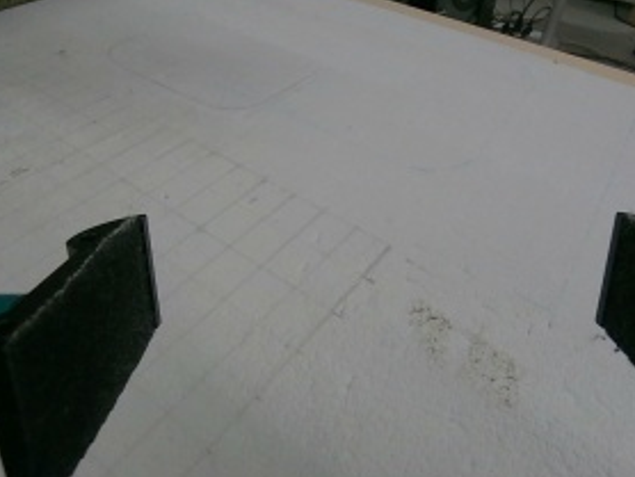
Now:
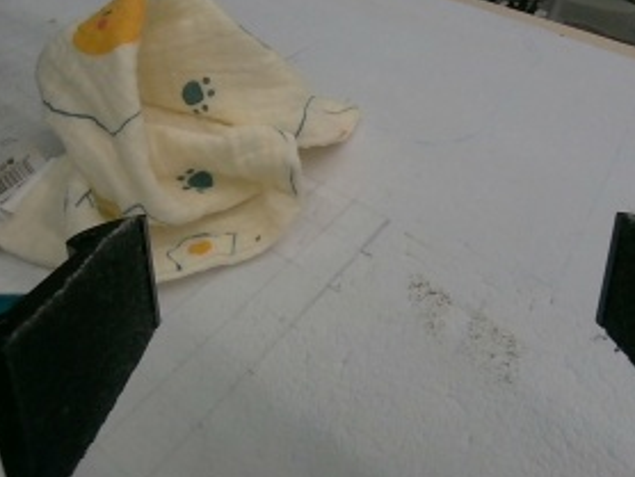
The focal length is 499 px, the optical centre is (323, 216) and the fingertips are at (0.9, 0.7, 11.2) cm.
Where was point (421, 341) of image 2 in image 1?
[423, 365]
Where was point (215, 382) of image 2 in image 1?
[224, 408]
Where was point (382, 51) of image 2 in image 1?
[381, 79]
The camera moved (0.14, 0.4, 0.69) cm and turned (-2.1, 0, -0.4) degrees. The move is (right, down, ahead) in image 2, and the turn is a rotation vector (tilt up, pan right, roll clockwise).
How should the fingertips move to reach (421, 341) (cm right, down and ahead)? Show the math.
Same point in image 1: (423, 365)
Lens distortion: small
Corrected for the turn = (423, 365) rotated by (2.1, 0, 0.4) degrees = (421, 346)
Shift in y = 346 − 341 = 5 px, too small to triangulate
Depth by eye ≈ 18.5 cm
Right of the camera = (x − centre x) × depth ÷ focal length = (421 − 323) × 18.5 ÷ 499 = 3.6 cm
Down from the camera = (y − centre y) × depth ÷ focal length = (341 − 216) × 18.5 ÷ 499 = 4.6 cm
Offset = (right, down, depth) − fingertips = (3.6, 4.6, 18.5) − (0.9, 0.7, 11.2) = (2.7, 3.9, 7.3) cm
Between the fingers? no
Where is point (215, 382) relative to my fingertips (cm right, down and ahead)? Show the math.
Same point in image 1: (224, 408)
Lens distortion: small
Corrected for the turn = (224, 408) rotated by (2.1, 0, 0.4) degrees = (224, 387)
Shift in x = 224 − 215 = 9 px, too small to triangulate
Depth by eye ≈ 17.0 cm
Right of the camera = (x − centre x) × depth ÷ focal length = (215 − 323) × 17.0 ÷ 499 = -3.7 cm
Down from the camera = (y − centre y) × depth ÷ focal length = (382 − 216) × 17.0 ÷ 499 = 5.7 cm
Offset = (right, down, depth) − fingertips = (-3.7, 5.7, 17.0) − (0.9, 0.7, 11.2) = (-4.6, 5.0, 5.8) cm
Between the fingers? no
